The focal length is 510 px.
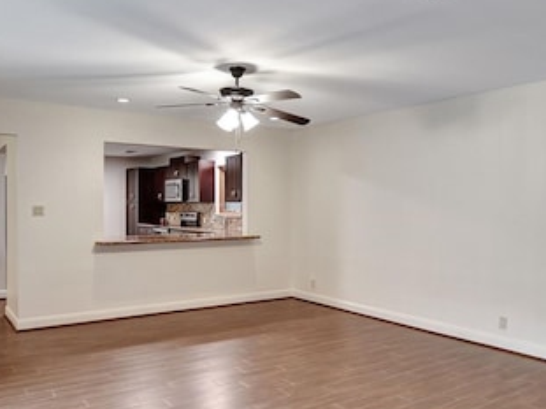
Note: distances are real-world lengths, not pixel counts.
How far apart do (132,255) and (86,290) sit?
2.15 ft

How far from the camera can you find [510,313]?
4.80 metres

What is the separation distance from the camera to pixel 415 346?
4946 mm

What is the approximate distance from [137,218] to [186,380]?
7.49 meters

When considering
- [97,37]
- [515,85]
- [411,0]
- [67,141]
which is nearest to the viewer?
[411,0]

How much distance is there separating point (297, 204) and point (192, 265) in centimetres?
179

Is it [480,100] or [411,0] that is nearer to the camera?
[411,0]

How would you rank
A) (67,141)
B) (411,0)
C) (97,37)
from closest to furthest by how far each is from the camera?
1. (411,0)
2. (97,37)
3. (67,141)

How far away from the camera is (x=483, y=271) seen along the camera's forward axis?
5.03m

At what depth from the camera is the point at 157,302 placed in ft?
21.2

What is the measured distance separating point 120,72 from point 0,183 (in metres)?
4.19

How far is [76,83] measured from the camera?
15.7 ft

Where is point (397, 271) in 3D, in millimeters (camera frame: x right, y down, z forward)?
(1456, 779, 5943)

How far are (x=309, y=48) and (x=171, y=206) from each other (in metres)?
7.23

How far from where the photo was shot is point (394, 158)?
5970 mm

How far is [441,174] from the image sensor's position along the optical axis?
5.42 m

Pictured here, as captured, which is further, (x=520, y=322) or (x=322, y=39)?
(x=520, y=322)

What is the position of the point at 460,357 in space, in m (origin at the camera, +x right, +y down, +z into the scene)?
(1.71, 1.39, 4.60)

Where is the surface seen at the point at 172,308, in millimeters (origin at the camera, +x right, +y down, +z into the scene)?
(-1258, 1312, 6531)

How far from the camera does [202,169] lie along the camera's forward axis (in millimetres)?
9110

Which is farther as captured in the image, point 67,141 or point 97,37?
point 67,141

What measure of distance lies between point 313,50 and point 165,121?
323 cm

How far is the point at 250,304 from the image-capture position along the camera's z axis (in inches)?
278
